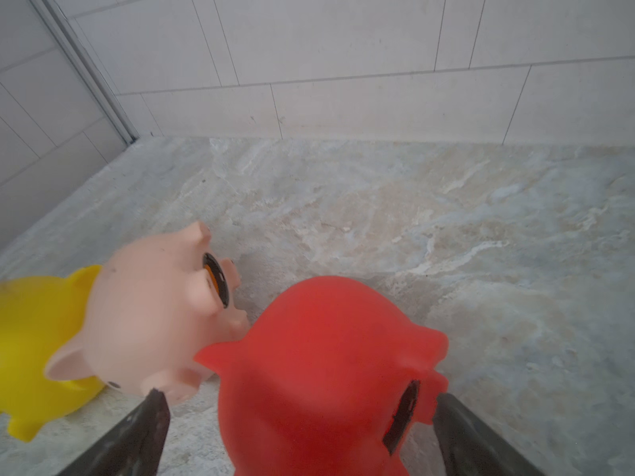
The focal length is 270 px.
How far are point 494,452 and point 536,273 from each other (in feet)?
0.713

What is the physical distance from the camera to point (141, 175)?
46.6 centimetres

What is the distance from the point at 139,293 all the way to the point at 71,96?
621 mm

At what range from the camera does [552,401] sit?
176 millimetres

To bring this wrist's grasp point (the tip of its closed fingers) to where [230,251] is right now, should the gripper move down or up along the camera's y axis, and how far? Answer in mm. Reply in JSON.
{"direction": "up", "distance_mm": 40}

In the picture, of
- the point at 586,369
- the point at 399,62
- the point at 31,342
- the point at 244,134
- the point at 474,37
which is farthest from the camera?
the point at 244,134

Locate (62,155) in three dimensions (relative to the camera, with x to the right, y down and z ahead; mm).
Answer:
(-525, -159, 521)

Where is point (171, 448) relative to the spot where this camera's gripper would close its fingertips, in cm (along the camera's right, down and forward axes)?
(-10.3, 9.0, 9.2)

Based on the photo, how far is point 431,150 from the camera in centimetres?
36.9

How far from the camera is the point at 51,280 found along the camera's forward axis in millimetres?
197

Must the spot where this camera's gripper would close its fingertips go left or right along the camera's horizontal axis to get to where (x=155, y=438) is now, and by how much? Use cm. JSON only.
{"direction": "left", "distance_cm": 4.6}

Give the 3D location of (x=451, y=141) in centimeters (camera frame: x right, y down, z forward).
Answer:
(18.1, -12.3, 38.9)

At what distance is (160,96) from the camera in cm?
52.7

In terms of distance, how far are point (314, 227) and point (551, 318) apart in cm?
21.5

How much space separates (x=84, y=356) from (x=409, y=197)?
31.6cm

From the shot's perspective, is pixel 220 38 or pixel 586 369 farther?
pixel 220 38

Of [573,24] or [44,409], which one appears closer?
[44,409]

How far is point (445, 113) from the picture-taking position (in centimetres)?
37.3

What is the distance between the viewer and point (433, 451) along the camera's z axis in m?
0.166

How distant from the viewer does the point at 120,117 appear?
1.948 ft

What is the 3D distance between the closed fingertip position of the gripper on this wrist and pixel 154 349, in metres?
0.112

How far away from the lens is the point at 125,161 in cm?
51.6

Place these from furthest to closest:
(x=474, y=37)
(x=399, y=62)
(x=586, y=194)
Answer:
1. (x=399, y=62)
2. (x=474, y=37)
3. (x=586, y=194)

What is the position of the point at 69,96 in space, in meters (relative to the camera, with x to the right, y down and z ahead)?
(-0.508, -0.271, 0.525)

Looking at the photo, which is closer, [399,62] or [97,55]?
[399,62]

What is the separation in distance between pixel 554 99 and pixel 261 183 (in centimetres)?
36.0

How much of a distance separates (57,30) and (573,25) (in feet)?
2.555
